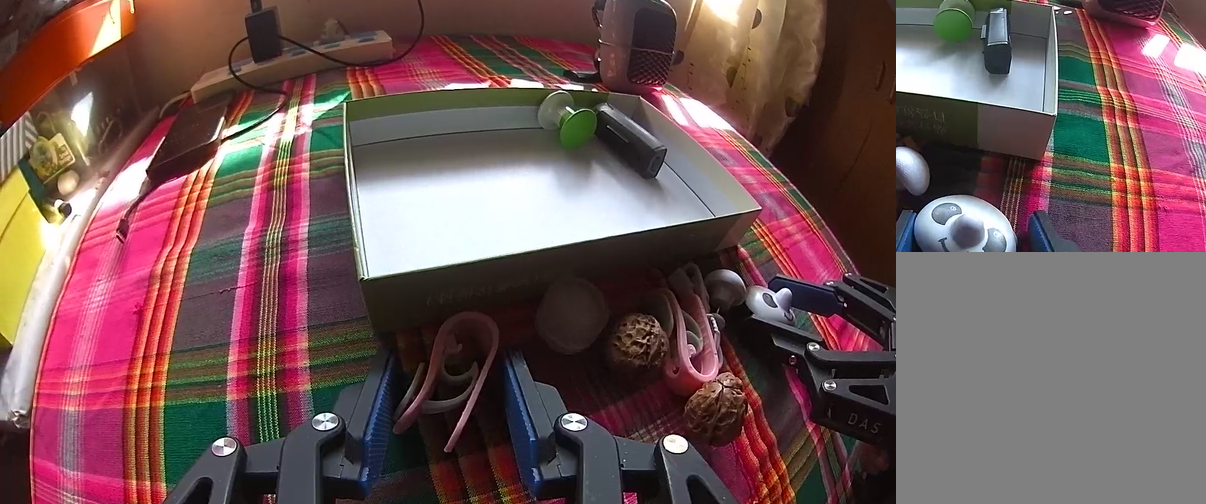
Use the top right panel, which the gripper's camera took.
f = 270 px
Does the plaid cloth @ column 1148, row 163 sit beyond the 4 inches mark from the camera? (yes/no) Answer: yes
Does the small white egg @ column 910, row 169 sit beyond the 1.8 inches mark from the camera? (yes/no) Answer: yes
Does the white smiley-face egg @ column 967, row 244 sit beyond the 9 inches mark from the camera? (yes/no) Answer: no
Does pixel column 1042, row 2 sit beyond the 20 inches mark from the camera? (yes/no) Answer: no
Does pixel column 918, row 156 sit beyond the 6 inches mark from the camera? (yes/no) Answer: no
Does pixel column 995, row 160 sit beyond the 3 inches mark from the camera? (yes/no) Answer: yes
